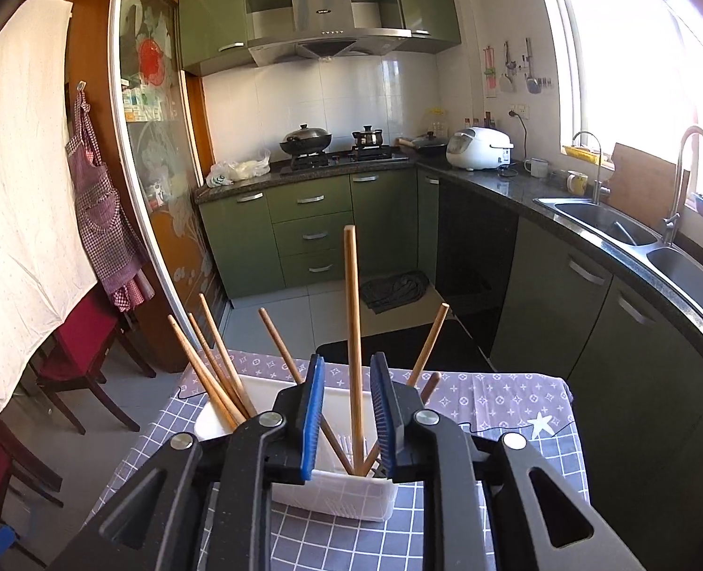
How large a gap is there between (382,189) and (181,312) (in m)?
1.24

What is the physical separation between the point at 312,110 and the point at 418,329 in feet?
5.28

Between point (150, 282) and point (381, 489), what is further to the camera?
point (150, 282)

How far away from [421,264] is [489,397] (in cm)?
157.9

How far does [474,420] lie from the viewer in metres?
0.30

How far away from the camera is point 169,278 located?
104.5cm

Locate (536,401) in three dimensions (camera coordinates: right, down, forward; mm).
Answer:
(250, 152, 308)

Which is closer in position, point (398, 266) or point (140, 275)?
point (140, 275)

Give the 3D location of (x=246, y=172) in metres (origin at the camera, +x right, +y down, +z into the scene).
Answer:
(-0.637, -0.699, 1.593)

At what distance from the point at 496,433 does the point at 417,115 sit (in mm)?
2184

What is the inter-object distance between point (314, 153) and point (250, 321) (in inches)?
44.19

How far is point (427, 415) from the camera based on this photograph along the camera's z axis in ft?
0.26

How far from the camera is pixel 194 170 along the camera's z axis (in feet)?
4.80

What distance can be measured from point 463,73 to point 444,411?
6.709ft

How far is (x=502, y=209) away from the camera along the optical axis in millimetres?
886

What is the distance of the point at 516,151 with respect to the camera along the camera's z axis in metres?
1.31

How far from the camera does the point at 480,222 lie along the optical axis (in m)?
1.05

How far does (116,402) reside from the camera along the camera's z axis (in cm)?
113.4

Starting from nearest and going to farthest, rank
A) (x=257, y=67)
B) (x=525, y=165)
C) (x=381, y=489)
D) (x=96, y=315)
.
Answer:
(x=381, y=489) < (x=96, y=315) < (x=525, y=165) < (x=257, y=67)

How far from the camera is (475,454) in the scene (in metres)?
0.07

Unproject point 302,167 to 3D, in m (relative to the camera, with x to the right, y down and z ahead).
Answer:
(-0.285, -0.691, 1.583)

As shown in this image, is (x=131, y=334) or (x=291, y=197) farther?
(x=131, y=334)

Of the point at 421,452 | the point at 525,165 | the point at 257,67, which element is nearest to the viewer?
the point at 421,452
